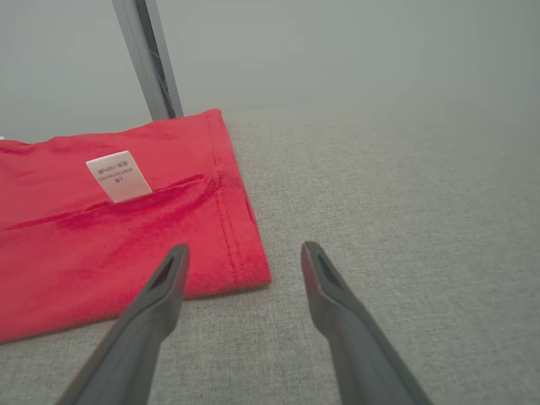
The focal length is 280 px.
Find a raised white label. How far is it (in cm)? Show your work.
Location: (118, 177)
Opposite edges: (106, 156), (131, 198)
Size in the image = sqrt((131 - 106)^2 + (198 - 156)^2) = 49 px
True size ≈ 3.0 cm
Depth = focal length * true size / size in the image = 280 * 3.0 / 49 = 17.1 cm
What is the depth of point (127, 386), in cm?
6.1
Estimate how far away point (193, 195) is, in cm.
18.2
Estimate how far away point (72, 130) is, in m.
0.580
